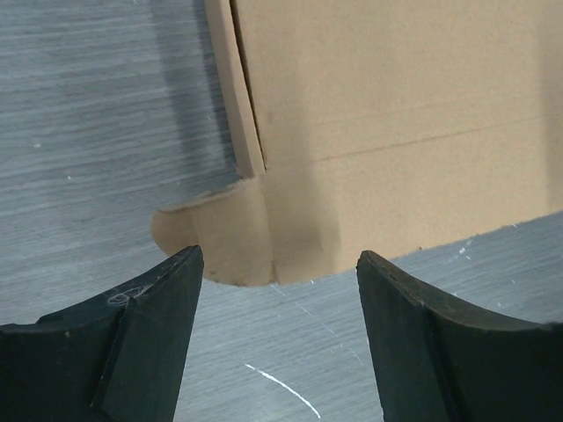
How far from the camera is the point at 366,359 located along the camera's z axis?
0.265m

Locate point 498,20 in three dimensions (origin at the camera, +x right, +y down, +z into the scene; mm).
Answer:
(112, -99, 176)

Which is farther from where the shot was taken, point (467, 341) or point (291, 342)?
point (291, 342)

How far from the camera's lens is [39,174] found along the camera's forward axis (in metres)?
0.186

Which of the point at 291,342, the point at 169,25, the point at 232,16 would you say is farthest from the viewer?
the point at 291,342

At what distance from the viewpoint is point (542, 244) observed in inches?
11.68

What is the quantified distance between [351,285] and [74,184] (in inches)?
7.48

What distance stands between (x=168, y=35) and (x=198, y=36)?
0.65 inches

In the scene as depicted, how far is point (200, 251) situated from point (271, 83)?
0.079 metres

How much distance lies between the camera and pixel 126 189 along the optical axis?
0.199 m

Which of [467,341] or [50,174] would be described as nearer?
[467,341]

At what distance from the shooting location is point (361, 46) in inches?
6.24

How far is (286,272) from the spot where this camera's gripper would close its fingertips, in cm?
2.2

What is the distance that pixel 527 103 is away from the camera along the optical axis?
0.189m

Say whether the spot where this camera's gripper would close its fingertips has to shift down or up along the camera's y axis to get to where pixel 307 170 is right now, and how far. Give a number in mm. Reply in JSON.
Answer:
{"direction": "up", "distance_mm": 37}

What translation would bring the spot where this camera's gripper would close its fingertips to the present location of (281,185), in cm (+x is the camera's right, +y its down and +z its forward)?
(0.2, -3.0, 1.0)

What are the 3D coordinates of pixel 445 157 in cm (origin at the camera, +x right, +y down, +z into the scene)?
(8.6, -2.9, 18.0)

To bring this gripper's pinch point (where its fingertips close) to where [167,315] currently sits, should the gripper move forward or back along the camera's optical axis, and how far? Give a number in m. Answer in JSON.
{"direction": "back", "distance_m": 0.044}

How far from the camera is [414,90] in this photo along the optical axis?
0.555 feet

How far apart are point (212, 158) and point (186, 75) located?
5.0cm

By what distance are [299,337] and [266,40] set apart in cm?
19.2

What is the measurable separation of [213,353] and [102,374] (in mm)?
175

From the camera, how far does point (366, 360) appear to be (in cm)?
26.6

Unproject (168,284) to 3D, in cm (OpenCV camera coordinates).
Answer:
(-3.5, 2.2, 10.6)

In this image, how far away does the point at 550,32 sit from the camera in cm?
18.6

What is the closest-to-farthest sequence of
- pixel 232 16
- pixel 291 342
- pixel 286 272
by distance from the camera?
pixel 232 16 → pixel 286 272 → pixel 291 342

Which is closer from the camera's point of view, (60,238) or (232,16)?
(232,16)
